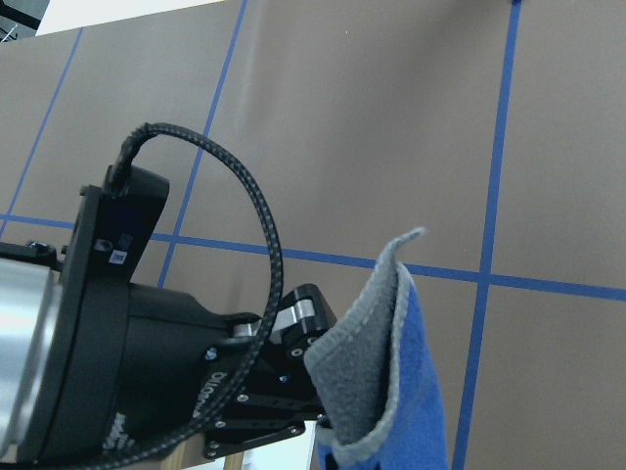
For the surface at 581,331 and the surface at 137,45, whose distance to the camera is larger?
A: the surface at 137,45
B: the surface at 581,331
A
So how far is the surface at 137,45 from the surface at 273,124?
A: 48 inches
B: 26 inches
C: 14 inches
C
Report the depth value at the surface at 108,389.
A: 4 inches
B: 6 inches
B
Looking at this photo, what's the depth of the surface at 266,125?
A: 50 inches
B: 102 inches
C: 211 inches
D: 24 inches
D
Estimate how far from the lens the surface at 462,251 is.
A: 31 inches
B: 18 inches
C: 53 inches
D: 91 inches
B
